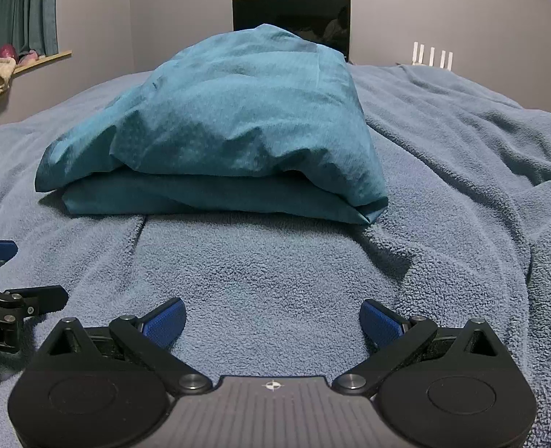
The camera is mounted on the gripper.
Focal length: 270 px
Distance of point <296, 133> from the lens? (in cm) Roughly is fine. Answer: Somewhere near 17 cm.
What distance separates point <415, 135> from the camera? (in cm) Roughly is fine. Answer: Close to 29 cm.
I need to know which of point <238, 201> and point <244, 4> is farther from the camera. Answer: The farther one is point <244, 4>.
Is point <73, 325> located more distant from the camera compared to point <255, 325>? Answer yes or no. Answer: No
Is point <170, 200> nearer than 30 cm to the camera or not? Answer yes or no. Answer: Yes
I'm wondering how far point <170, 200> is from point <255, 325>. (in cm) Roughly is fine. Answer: 11 cm
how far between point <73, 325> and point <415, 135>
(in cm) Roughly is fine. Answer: They're about 35 cm apart.
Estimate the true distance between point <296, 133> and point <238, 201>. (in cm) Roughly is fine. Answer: About 6 cm.
